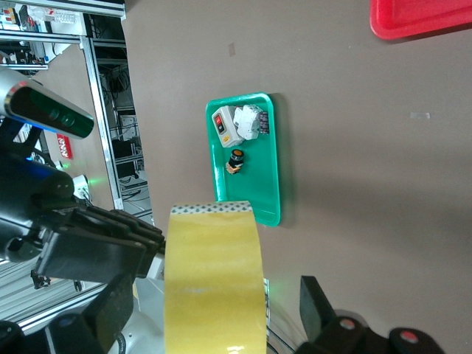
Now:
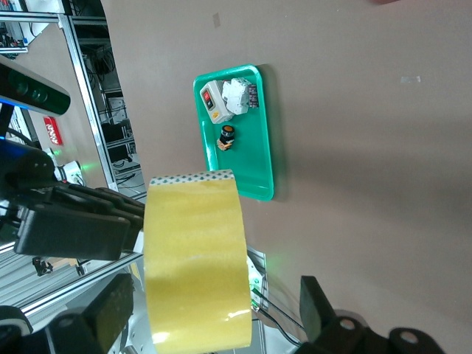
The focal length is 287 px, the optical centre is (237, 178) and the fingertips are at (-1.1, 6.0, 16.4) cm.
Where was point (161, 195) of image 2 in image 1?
[182, 224]
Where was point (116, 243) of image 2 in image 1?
[131, 268]
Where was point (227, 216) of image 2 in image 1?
[246, 249]
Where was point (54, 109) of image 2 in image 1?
[80, 133]
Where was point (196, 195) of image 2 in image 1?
[216, 227]
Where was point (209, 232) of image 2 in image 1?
[228, 264]
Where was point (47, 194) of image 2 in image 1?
[67, 215]
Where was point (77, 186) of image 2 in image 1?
[94, 207]
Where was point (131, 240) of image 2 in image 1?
[146, 265]
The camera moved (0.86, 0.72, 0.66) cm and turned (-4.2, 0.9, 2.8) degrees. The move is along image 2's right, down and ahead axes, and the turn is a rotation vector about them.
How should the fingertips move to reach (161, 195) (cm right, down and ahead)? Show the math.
Match in image 1: (182, 224)
Lens distortion: small
Without the rotation = (182, 224) rotated by (4.2, -0.9, -2.8) degrees = (180, 205)
Shift in x = 180 - 161 = 19 px
Pixels from centre = 180 - 237 = -57 px
Depth = (focal length * move right - pixels from centre * move ahead) / shift = (287 * 0.86 - (-57) * 0.66) / 19 = (246.82 - (-37.62)) / 19 = 284.44 / 19 = 15.0 cm
Right of the camera = (x - centre x) * depth / focal length = (161 - 237) * 15.0 / 287 = -4.0 cm
Down from the camera = (y - centre y) * depth / focal length = (195 - 178) * 15.0 / 287 = 0.9 cm
Offset = (right, down, depth) - fingertips = (-4.0, 0.9, 15.0) - (-1.1, 6.0, 16.4) = (-2.9, -5.1, -1.4) cm
Between the fingers? no
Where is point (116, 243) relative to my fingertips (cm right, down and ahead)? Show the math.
Match in image 1: (131, 268)
Lens distortion: small
Without the rotation = (131, 268) rotated by (4.2, -0.9, -2.8) degrees = (132, 251)
Shift in x = 132 - 116 = 16 px
Pixels from centre = 132 - 237 = -105 px
Depth = (focal length * move right - pixels from centre * move ahead) / shift = (287 * 0.86 - (-105) * 0.66) / 16 = (246.82 - (-69.3)) / 16 = 316.12 / 16 = 19.8 cm
Right of the camera ~ -8.5 cm
Down from the camera ~ 4.6 cm
Offset = (right, down, depth) - fingertips = (-8.5, 4.6, 19.8) - (-1.1, 6.0, 16.4) = (-7.4, -1.4, 3.4) cm
Between the fingers? no
